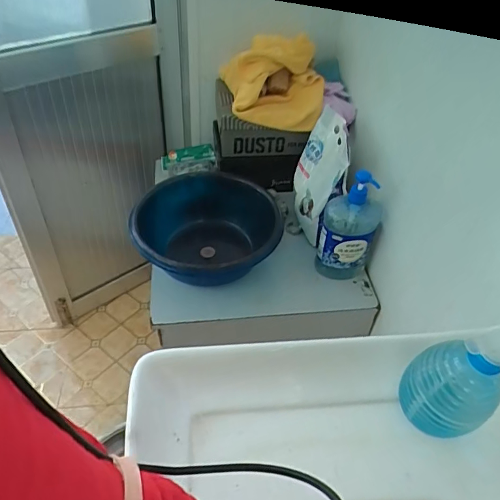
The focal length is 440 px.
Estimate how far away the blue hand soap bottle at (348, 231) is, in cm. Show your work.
Opposite edges: (361, 169), (341, 279)
Physical span ≈ 24.5 cm
Span in the image = √((361 - 341)² + (279 - 169)²) = 112 px
Distance = focal length · physical span / span in the image = 440 · 24.5 / 112 = 96.2 cm
